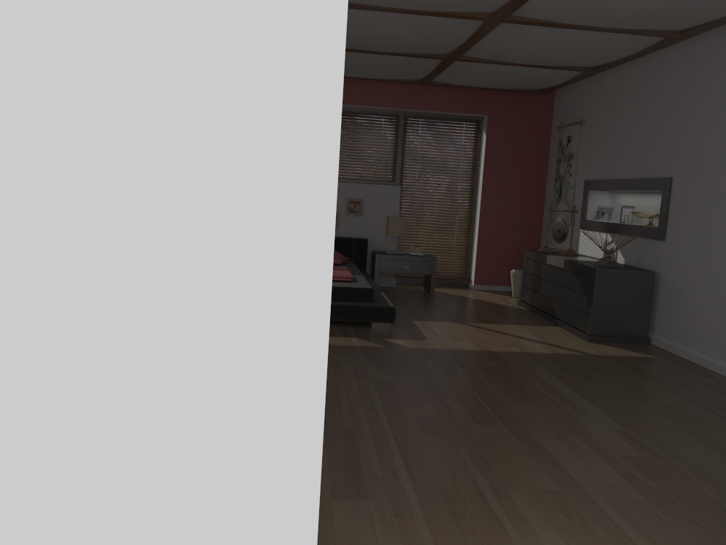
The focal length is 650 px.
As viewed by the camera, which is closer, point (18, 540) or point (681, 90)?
point (18, 540)

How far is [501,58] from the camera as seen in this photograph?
573cm

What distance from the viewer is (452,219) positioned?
26.2 ft

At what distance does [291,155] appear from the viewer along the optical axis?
1.28m

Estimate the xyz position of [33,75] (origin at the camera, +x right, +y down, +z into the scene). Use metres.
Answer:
(-0.62, -0.37, 1.21)

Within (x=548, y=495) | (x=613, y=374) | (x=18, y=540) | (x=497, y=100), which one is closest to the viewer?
(x=18, y=540)

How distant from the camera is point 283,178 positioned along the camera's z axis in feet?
4.21

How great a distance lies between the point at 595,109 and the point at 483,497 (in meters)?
5.30

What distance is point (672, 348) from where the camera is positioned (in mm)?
5069

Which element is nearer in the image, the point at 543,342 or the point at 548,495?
the point at 548,495

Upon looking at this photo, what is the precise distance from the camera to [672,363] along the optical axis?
473 centimetres

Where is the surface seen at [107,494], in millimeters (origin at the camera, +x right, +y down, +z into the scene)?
(-524, 456, 1330)

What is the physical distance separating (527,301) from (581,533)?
4.71m

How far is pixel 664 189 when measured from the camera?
529cm

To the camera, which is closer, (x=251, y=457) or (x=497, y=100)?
(x=251, y=457)

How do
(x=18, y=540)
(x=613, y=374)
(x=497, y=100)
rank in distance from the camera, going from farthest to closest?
(x=497, y=100), (x=613, y=374), (x=18, y=540)

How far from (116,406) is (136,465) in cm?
13

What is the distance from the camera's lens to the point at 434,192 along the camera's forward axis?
26.0 ft

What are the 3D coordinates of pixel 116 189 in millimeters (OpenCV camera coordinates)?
(-478, -161, 1256)

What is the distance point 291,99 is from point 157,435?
73 centimetres

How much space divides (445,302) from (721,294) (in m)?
2.82

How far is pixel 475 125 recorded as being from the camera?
7886 mm

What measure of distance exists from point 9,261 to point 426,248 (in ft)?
22.8
